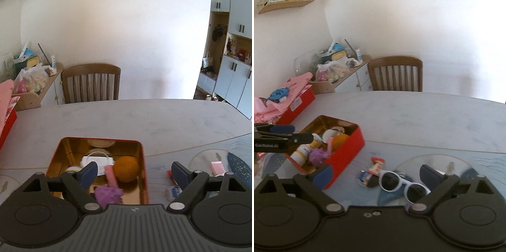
> Which one is deeper in the image, pixel x=43, y=40 or the purple spiky ball at x=107, y=194?
A. the purple spiky ball at x=107, y=194
B. pixel x=43, y=40
B
> Depth estimate for the wooden chair at x=90, y=83, please.
A. 108.2 centimeters
B. 221.5 centimeters
C. 154.8 centimeters
A
> how much behind the red tin at x=141, y=156 is the cluttered shelf at x=31, y=81
A. 25.2 centimeters
B. 40.9 centimeters
A
> how much farther is pixel x=142, y=29 compared to the pink comb at x=217, y=168
A. 97.3 centimeters
B. 63.6 centimeters
C. 148.8 centimeters
B
> How far from the camera would you say pixel x=159, y=116 is?
A. 50.4 centimeters
B. 26.5 centimeters
A
> Tell me if pixel x=123, y=67 is beyond 80 centimeters from the camera.
A. No
B. Yes
B
